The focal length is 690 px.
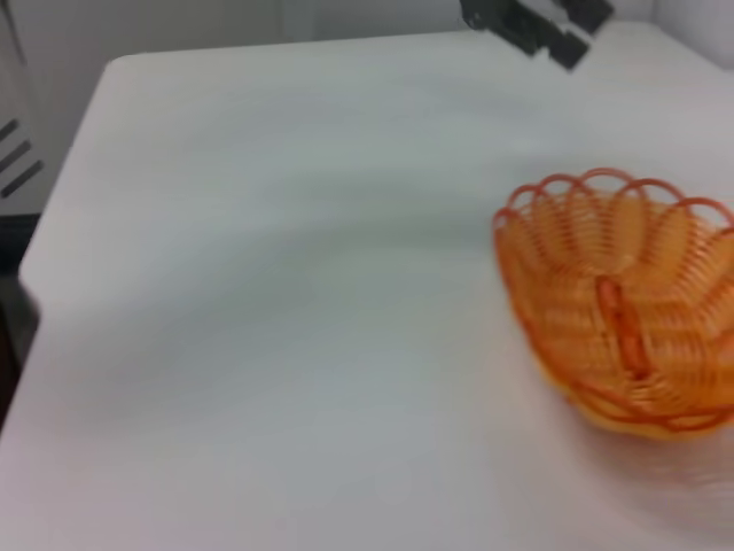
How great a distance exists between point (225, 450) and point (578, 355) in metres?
0.18

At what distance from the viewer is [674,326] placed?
0.36 metres

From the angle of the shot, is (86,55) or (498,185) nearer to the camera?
(498,185)

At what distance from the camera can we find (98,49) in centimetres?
98.9

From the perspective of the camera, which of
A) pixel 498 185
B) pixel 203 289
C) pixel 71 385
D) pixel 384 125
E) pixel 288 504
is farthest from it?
pixel 384 125

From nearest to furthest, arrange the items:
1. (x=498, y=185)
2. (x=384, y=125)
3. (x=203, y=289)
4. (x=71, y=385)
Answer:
(x=71, y=385) → (x=203, y=289) → (x=498, y=185) → (x=384, y=125)

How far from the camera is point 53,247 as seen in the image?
44.7 centimetres

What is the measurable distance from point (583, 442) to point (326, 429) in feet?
0.38

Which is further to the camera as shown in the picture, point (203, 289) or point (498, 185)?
point (498, 185)

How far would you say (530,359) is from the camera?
35.3 centimetres

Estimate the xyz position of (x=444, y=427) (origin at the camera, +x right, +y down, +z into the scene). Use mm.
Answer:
(32, 69, 318)

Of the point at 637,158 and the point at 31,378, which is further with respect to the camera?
the point at 637,158

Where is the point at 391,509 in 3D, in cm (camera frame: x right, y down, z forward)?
(0.7, 9.4, 28.3)

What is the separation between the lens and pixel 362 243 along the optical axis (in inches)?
17.45

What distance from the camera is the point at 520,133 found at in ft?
1.88

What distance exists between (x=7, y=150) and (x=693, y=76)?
1.03 meters

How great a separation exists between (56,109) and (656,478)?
1043 millimetres

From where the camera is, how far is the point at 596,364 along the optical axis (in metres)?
0.34

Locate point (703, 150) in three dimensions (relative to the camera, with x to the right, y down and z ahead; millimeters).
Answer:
(253, -97, 539)

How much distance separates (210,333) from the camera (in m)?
0.38

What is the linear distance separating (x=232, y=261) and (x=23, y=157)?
901 mm

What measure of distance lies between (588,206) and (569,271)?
0.04 meters

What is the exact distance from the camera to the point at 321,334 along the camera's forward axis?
372 millimetres
